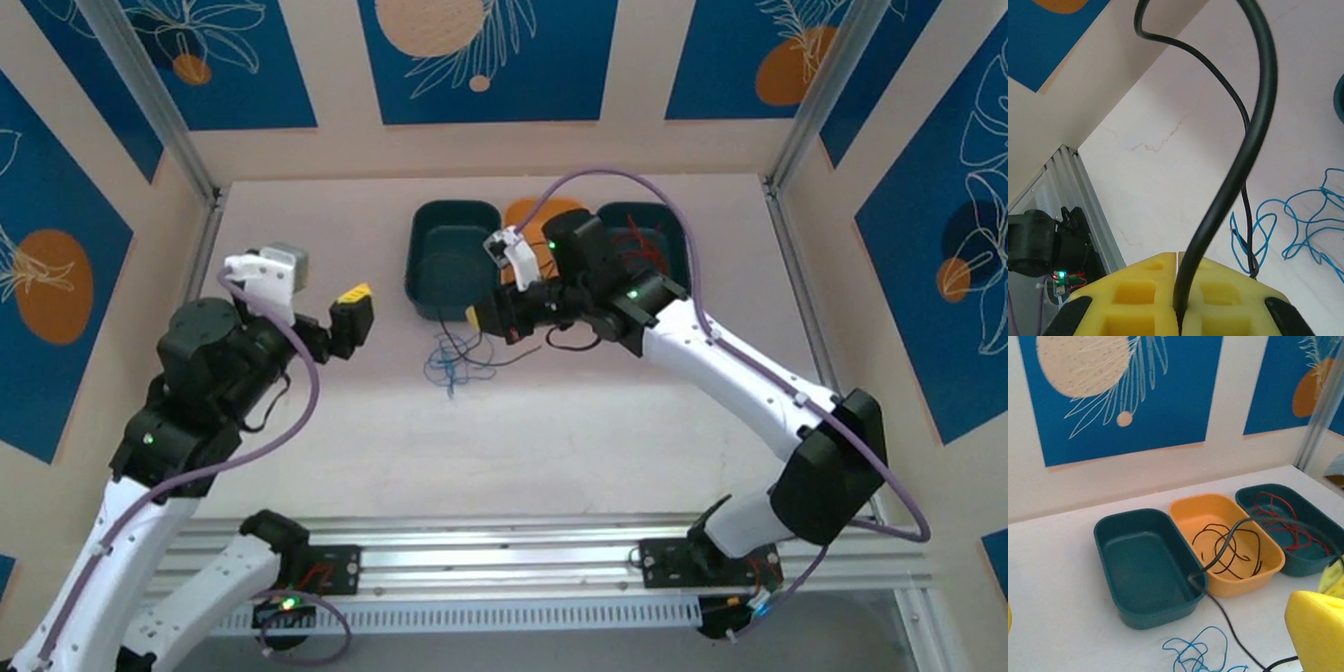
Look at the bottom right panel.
What's the lateral misalignment of the orange bin at column 1237, row 586 relative to the jaws?
1. left: 0.16 m
2. right: 0.16 m
2
how far do the fingers have to go forward to get to the orange bin at column 1237, row 586
1. 0.30 m
2. 0.46 m
3. 0.19 m
4. 0.71 m
1
